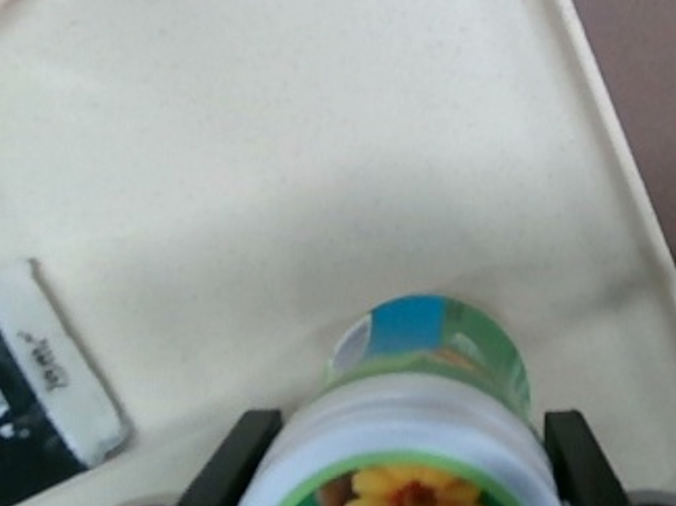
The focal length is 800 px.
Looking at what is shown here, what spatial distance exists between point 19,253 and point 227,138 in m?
0.065

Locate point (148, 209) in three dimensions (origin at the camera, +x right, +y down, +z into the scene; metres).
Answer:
(-0.048, -0.012, 0.220)

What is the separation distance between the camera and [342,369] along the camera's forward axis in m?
0.158

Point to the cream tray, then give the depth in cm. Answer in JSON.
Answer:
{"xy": [317, 80], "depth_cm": 20.3}

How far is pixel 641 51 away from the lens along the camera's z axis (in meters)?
0.189

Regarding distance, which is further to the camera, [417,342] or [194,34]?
[194,34]

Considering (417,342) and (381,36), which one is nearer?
(417,342)

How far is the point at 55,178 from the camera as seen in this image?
222 millimetres

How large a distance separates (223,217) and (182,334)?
34 millimetres

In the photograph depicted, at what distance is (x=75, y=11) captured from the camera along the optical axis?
210mm

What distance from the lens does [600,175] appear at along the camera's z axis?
19.6 centimetres

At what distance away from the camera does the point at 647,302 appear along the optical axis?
20.1cm

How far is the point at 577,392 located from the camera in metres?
0.210

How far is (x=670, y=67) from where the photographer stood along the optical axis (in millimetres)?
189

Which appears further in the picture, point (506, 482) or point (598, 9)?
point (598, 9)

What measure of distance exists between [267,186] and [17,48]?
0.072 metres

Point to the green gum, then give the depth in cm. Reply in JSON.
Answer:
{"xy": [410, 496], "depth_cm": 12.5}

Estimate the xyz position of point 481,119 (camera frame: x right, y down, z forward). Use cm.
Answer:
(3.6, -3.4, 19.8)
